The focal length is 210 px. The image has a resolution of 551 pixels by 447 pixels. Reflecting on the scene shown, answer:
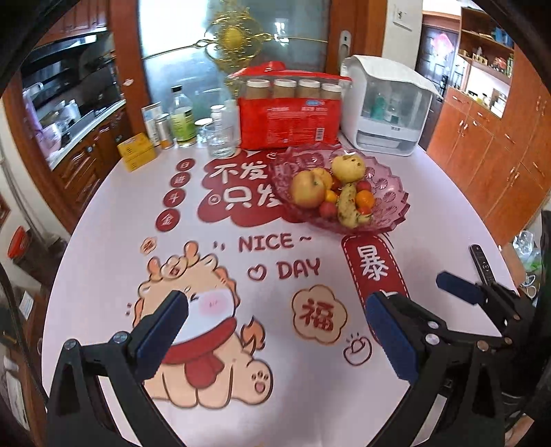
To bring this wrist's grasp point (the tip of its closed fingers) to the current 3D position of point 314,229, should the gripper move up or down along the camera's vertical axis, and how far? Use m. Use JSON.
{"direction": "up", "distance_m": 0.042}

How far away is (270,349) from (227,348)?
0.058 meters

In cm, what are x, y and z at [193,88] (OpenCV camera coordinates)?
(-26.5, -47.6, 54.2)

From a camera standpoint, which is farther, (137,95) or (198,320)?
(137,95)

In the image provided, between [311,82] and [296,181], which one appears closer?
[296,181]

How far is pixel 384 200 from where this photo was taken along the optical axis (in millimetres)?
385

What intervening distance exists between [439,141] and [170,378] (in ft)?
8.264

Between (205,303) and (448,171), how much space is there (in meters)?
2.336

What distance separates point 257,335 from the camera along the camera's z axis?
0.864 feet

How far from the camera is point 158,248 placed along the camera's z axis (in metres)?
0.347

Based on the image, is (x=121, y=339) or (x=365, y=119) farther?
(x=365, y=119)

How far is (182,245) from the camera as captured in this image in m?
0.354

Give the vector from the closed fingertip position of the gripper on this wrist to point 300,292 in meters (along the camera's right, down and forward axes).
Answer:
(0.039, 0.054, 0.175)

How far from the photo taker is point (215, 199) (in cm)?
42.8

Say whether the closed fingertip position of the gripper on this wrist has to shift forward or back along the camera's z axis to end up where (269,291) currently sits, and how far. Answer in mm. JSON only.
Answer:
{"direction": "forward", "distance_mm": 175}

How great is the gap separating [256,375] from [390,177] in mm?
443

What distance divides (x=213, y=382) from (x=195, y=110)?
2.340 feet

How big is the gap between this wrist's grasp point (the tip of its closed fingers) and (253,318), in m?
0.173

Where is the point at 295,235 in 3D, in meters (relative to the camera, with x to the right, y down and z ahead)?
(0.038, 0.004, 0.372)

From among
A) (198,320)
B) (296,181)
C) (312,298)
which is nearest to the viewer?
(198,320)

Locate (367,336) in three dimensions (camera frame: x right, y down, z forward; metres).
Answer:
(0.135, 0.149, 0.258)

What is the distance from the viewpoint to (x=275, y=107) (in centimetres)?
45.7

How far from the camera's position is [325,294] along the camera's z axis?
0.303m

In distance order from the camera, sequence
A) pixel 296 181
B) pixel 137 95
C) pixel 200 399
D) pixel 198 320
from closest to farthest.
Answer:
pixel 200 399
pixel 198 320
pixel 296 181
pixel 137 95

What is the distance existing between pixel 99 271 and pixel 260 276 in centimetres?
32.4

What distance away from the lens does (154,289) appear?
297 millimetres

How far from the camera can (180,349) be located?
0.242 metres
